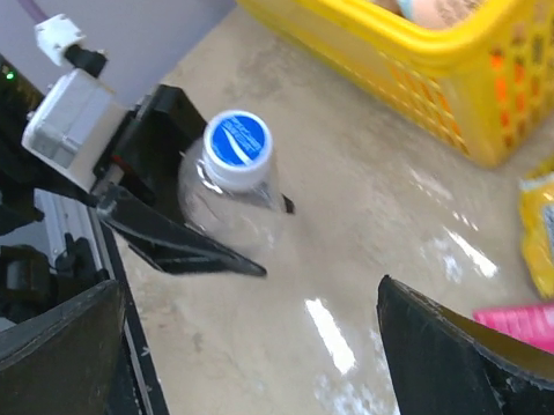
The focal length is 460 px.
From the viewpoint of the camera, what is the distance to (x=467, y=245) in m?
0.409

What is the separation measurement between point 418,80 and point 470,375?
257 millimetres

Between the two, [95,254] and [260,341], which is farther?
[95,254]

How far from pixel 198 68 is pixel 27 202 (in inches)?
15.85

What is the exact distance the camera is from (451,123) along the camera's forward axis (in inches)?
13.65

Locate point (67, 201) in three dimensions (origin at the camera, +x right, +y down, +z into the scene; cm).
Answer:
(-33.8, -0.9, 71.7)

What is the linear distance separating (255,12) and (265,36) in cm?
6.2

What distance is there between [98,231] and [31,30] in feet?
0.952

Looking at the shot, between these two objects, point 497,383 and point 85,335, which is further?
point 85,335

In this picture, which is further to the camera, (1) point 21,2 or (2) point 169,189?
(1) point 21,2

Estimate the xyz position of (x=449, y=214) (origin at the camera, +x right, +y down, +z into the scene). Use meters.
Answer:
(0.158, 0.007, 0.426)

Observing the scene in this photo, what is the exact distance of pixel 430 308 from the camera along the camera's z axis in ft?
0.375

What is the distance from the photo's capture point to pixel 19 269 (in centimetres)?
50.8

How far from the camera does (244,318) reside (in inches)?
19.56

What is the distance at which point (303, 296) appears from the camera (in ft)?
1.544

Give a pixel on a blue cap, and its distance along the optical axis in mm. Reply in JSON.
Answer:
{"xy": [238, 141], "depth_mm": 197}

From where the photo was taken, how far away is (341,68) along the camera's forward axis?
1.599ft

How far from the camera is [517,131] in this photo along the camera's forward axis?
37.6 cm
